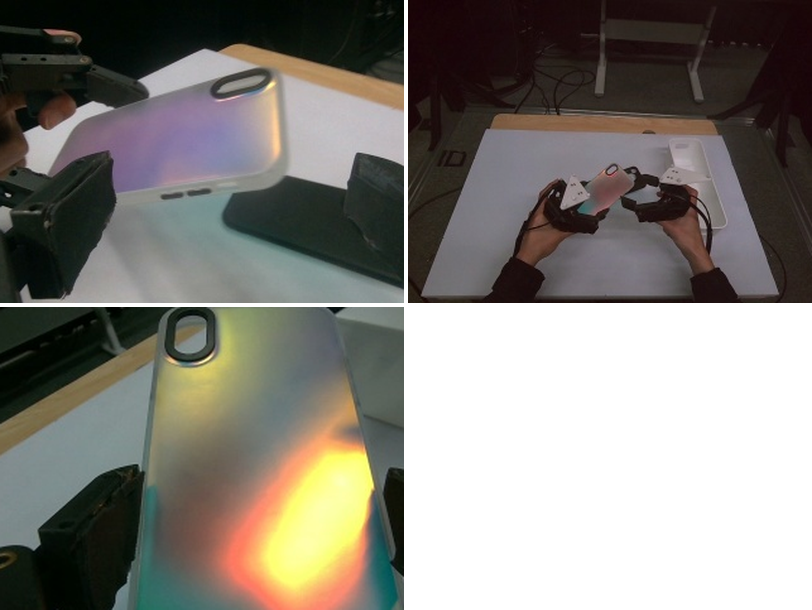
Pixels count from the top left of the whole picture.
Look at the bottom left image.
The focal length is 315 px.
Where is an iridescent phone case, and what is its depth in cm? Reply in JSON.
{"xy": [259, 480], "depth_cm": 8.4}
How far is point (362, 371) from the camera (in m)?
0.276
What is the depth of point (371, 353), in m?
0.260
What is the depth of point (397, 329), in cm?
23.4
